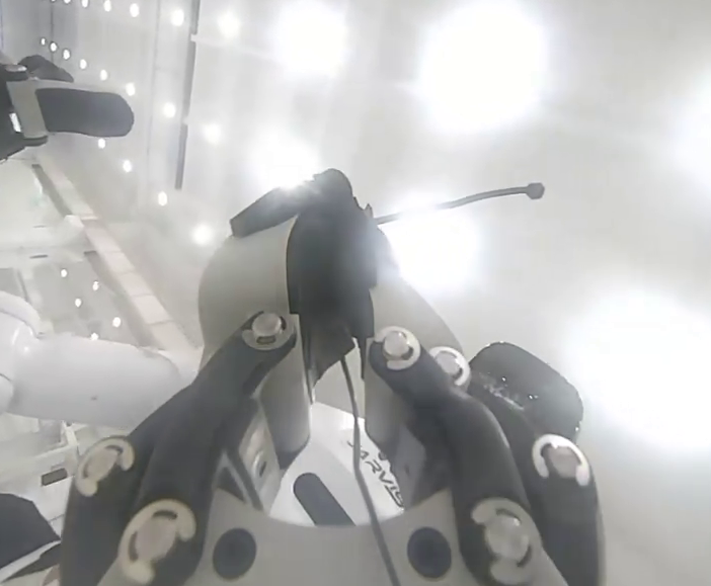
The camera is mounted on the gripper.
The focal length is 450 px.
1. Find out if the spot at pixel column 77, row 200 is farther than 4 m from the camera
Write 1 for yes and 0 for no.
1
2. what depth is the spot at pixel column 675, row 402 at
about 3.96 m
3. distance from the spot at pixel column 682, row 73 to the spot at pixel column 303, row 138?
about 3.70 m
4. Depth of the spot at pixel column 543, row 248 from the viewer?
about 4.15 m
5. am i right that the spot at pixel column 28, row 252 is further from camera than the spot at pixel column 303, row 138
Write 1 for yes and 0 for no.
1
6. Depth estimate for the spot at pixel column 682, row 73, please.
about 3.31 m
